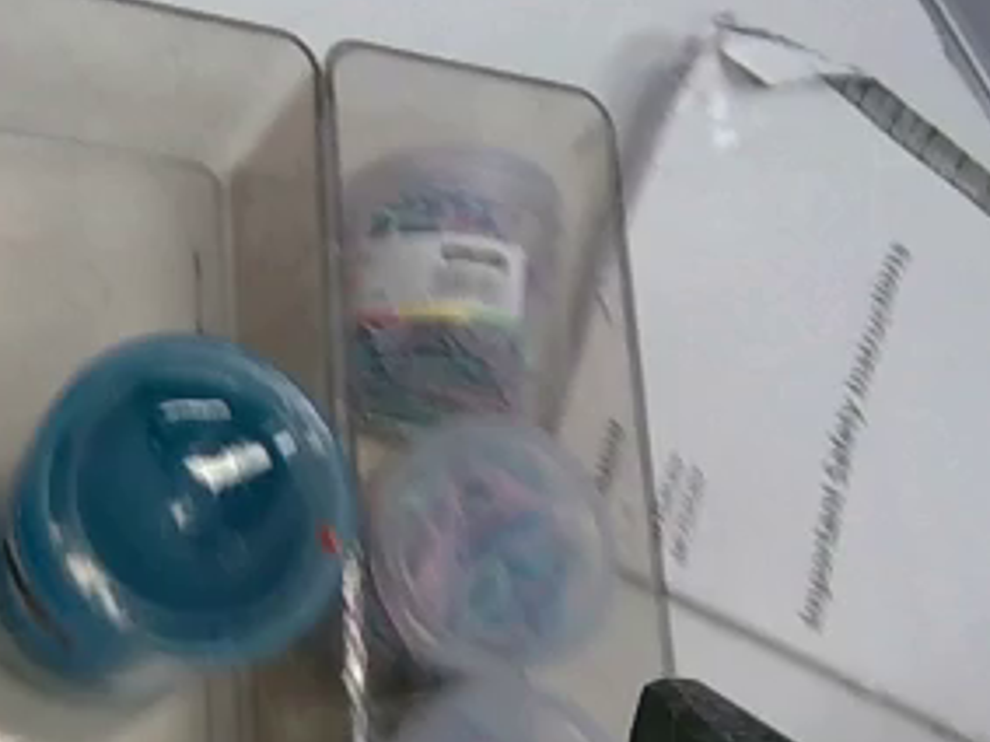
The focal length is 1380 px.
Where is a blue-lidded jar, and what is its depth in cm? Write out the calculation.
Pixel: (176, 523)
Edges: (29, 449), (320, 618)
Size in the image = √((320 − 29)² + (618 − 449)²) = 337 px
Physical size ≈ 6.3 cm
Depth = focal length × physical size ÷ size in the image = 1380 × 6.3 ÷ 337 = 25.8 cm
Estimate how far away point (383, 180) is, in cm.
31.9
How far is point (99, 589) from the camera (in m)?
0.25
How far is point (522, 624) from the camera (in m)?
0.31
